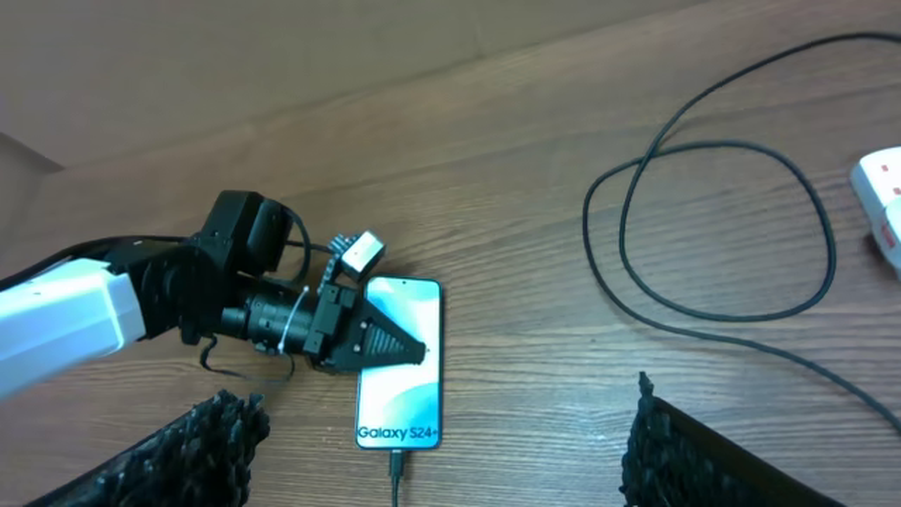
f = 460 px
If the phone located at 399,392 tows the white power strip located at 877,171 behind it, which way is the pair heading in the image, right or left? left
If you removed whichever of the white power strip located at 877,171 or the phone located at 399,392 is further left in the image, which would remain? the white power strip
